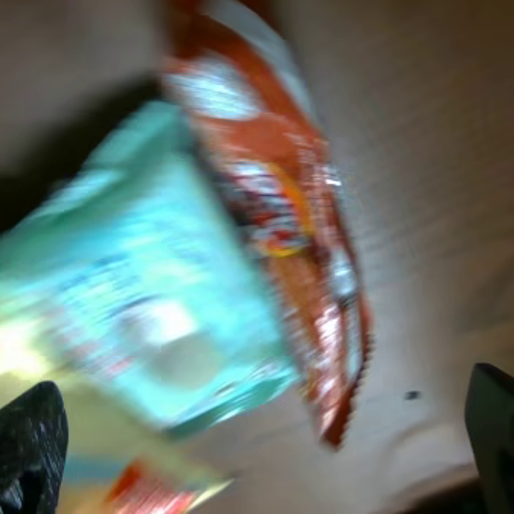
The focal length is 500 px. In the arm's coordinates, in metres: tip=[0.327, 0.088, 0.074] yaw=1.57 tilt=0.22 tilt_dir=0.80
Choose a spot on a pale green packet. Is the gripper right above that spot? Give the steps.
Pale green packet: at (125, 257)
Spot straight below the gripper: (220, 235)
Error right in the picture ≈ -0.027 m
Error up in the picture ≈ 0.002 m
Picture right, in the arm's axes = (cos(yaw), sin(yaw)) = (cos(1.57), sin(1.57)) = (0.001, 1.000)
Picture up, in the arm's axes = (-sin(yaw), cos(yaw)) = (-1.000, 0.001)
Move = error right · picture right + error up · picture up = -0.027 · (0.001, 1.000) + 0.002 · (-1.000, 0.001) = (-0.002, -0.027) m
New position = tip + move = (0.327, 0.088) + (-0.002, -0.027) = (0.325, 0.061) m
Distance to move = √((-0.002)² + (-0.027)²) = 0.027 m
Lined up (within 0.02 m)? 0.027 ≥ 0.02, so no
